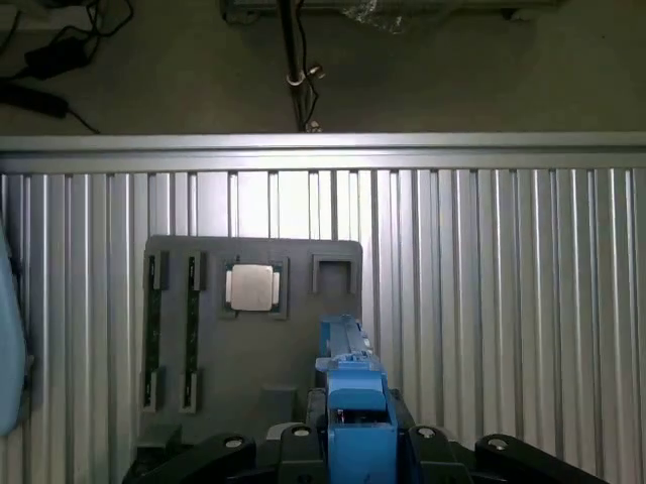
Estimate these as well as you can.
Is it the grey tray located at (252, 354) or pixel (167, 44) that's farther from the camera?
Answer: The more distant is pixel (167, 44).
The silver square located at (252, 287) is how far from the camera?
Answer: It's roughly 0.363 meters from the lens.
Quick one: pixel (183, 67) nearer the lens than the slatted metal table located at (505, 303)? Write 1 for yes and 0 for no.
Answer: 0
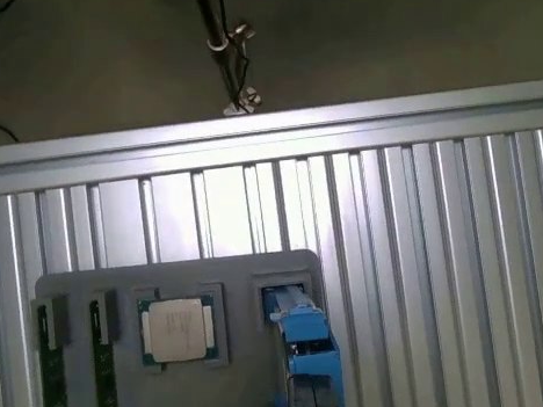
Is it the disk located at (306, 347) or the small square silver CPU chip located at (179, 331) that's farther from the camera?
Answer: The more distant is the small square silver CPU chip.
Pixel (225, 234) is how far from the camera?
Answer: It's roughly 0.338 meters from the lens.
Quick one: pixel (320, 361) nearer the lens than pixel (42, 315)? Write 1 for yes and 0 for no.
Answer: 1
